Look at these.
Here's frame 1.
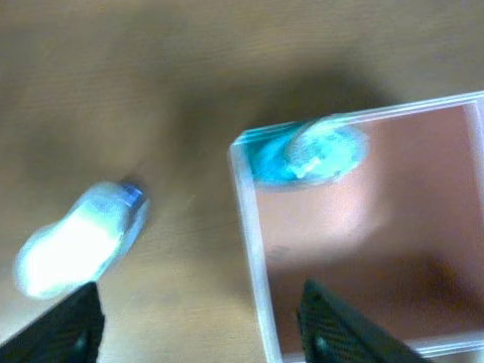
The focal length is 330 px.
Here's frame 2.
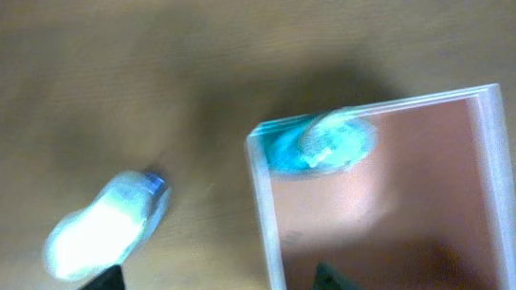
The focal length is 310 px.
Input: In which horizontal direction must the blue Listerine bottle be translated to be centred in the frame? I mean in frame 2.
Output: right
